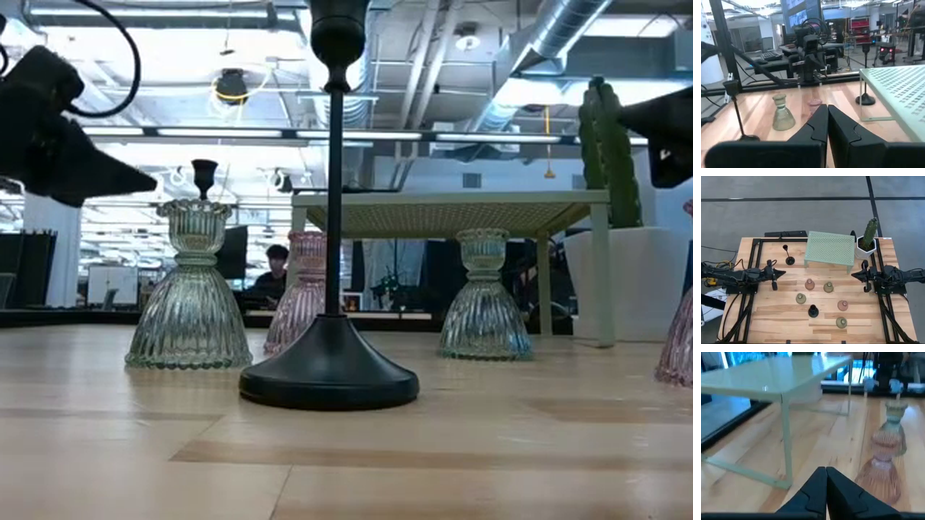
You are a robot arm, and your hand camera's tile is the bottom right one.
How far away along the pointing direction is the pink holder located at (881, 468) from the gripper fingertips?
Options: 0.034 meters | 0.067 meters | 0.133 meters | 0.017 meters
0.133 meters
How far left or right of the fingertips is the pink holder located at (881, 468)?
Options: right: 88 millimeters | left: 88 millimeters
right: 88 millimeters
